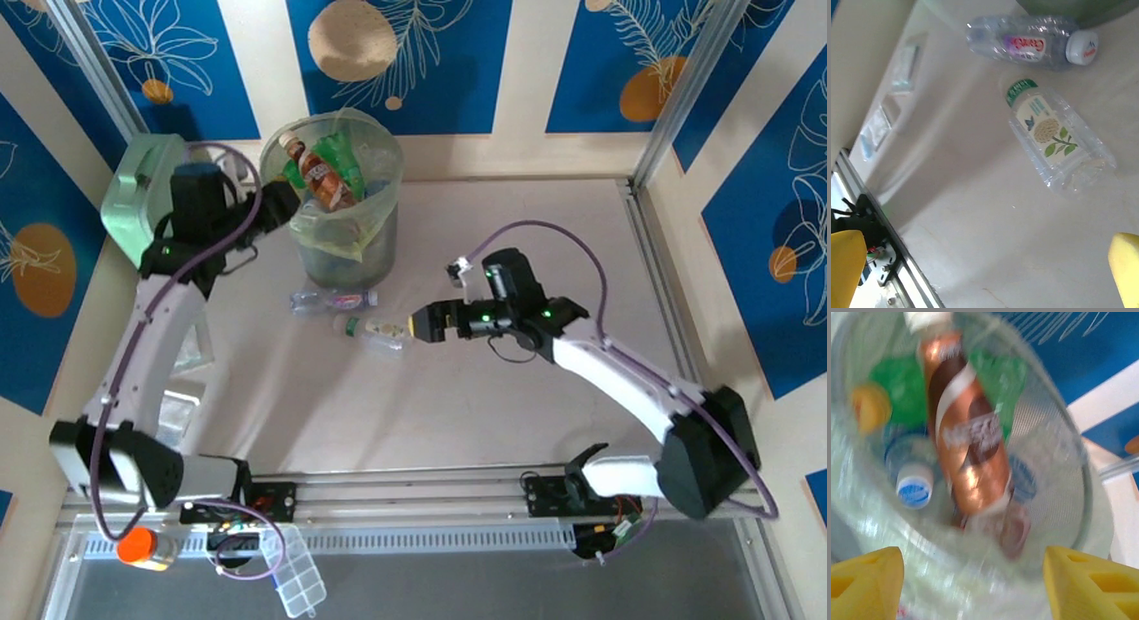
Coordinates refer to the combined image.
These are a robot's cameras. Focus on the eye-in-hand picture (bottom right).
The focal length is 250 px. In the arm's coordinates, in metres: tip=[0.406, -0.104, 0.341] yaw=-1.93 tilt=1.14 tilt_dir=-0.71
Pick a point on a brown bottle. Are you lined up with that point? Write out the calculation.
Brown bottle: at (968, 447)
Going straight down, the gripper lands at: (915, 577)
Error right in the image ≈ 0.028 m
Error up in the image ≈ 0.090 m
Image right, in the arm's axes = (cos(yaw), sin(yaw)) = (cos(-1.93), sin(-1.93)) = (-0.352, -0.936)
Image up, in the arm's axes = (-sin(yaw), cos(yaw)) = (0.936, -0.352)
Move = error right × image right + error up × image up = 0.028 × (-0.352, -0.936) + 0.090 × (0.936, -0.352) = (0.074, -0.058) m
Target = tip + move = (0.406, -0.104) + (0.074, -0.058) = (0.480, -0.162) m
Length of the move = √(0.074² + (-0.058)²) = 0.094 m
Lined up (within 0.02 m)? 0.094 ≥ 0.02, so no
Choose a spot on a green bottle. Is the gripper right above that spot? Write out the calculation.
Green bottle: at (901, 389)
Going straight down, the gripper lands at: (915, 577)
Error right in the image ≈ -0.023 m
Error up in the image ≈ 0.132 m
Image right, in the arm's axes = (cos(yaw), sin(yaw)) = (cos(-1.93), sin(-1.93)) = (-0.352, -0.936)
Image up, in the arm's axes = (-sin(yaw), cos(yaw)) = (0.936, -0.352)
Move = error right × image right + error up × image up = -0.023 × (-0.352, -0.936) + 0.132 × (0.936, -0.352) = (0.132, -0.025) m
Target = tip + move = (0.406, -0.104) + (0.132, -0.025) = (0.538, -0.129) m
Length of the move = √(0.132² + (-0.025)²) = 0.134 m
Lined up (within 0.02 m)? 0.134 ≥ 0.02, so no
